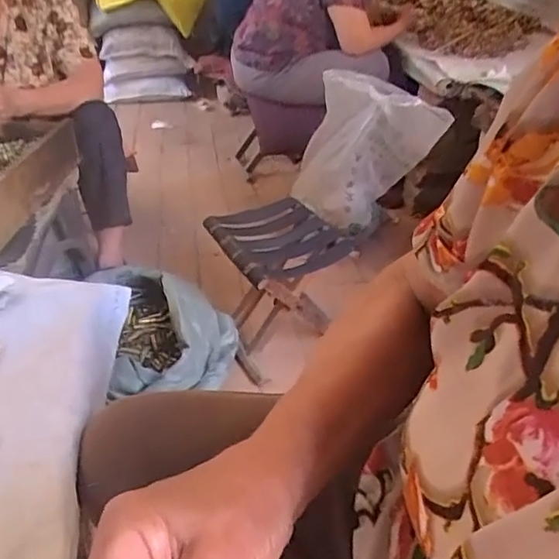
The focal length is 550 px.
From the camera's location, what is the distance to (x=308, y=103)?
195.8 cm

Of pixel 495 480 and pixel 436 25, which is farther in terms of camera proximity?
pixel 436 25

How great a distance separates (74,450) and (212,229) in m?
0.89

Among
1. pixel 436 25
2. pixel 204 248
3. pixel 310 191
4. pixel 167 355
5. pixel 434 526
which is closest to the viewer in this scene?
pixel 434 526

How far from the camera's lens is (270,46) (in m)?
1.80

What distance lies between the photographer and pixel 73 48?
1.35m

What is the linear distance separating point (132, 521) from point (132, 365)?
939 mm

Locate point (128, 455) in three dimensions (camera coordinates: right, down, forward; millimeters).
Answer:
(-115, 134, 419)

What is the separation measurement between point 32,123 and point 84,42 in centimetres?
30.9

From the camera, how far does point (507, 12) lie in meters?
2.14

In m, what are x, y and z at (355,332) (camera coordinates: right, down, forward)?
(0.050, 0.035, 0.362)

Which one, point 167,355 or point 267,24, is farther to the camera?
point 267,24

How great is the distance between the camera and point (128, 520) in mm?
228

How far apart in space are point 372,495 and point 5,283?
0.42 meters

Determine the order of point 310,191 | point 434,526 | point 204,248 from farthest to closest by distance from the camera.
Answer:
point 204,248
point 310,191
point 434,526

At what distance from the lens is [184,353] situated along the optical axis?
1115 mm

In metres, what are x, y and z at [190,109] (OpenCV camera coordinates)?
(-0.455, -0.872, 2.834)

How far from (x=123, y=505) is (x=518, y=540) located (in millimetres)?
156

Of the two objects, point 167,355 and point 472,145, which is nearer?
point 167,355

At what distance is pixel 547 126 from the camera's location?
0.814 feet

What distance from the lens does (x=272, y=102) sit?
187.0 centimetres

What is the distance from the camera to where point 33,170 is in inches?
41.01

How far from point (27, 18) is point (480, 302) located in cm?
137.5
